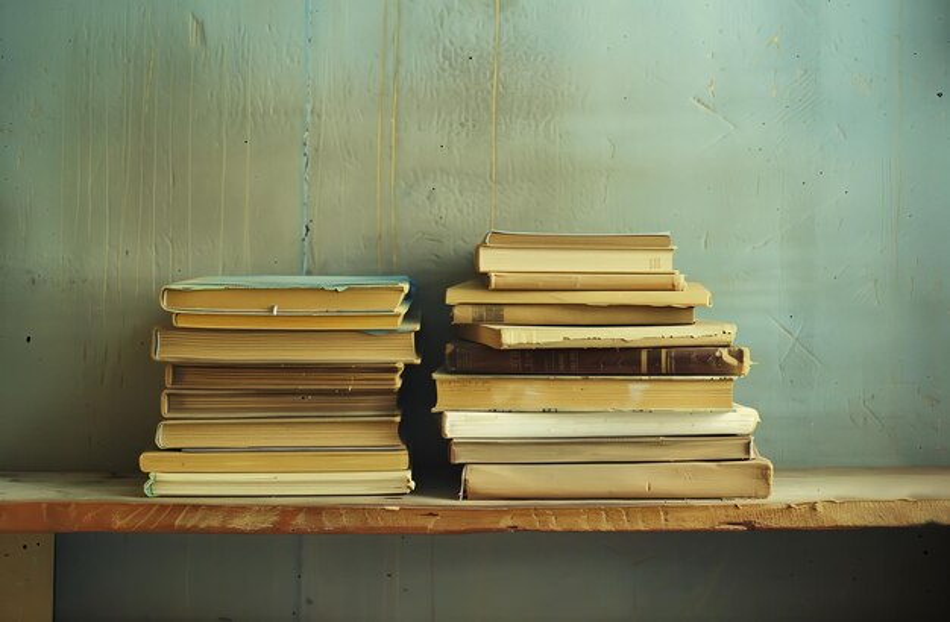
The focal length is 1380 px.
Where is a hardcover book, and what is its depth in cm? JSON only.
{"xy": [597, 361], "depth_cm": 100.5}
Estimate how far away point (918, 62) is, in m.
1.19
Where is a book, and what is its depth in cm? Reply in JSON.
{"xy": [597, 425], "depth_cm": 101.0}
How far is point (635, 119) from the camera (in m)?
1.18
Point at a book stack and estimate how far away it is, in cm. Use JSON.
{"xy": [592, 376], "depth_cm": 100.6}
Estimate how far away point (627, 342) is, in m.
1.00
